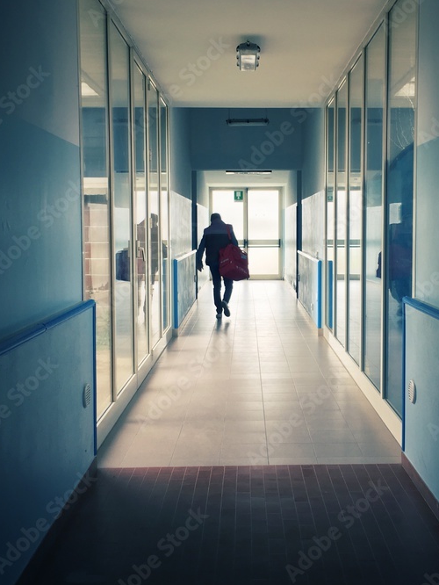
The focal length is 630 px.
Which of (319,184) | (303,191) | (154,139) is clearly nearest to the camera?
(154,139)

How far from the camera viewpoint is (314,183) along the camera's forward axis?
9.61 metres

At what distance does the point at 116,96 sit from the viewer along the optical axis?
4874 millimetres

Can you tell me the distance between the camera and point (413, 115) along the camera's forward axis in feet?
12.2

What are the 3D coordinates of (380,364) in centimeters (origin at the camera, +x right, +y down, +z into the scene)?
(123, 55, 476)

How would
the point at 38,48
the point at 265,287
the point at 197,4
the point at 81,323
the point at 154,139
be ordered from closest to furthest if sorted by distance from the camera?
the point at 38,48 → the point at 81,323 → the point at 197,4 → the point at 154,139 → the point at 265,287

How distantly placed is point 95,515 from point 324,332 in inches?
215

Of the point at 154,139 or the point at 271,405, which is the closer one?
the point at 271,405

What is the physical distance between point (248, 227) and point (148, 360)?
11543 mm

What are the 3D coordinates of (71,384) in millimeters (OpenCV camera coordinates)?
(-738, 458, 3233)

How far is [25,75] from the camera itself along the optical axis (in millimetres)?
2653

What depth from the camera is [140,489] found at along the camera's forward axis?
345 cm

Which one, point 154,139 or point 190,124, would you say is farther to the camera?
point 190,124

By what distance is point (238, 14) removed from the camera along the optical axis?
4.59 meters

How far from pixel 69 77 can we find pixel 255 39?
238cm

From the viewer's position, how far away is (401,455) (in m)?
3.77

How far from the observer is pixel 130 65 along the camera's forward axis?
5381 millimetres

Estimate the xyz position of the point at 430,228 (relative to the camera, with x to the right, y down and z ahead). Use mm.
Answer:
(1133, -342, 3303)

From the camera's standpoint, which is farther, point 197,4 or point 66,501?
point 197,4

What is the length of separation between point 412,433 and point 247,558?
4.17 ft

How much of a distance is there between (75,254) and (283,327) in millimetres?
5743

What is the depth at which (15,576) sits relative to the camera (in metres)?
2.40

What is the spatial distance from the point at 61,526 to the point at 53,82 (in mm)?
2090
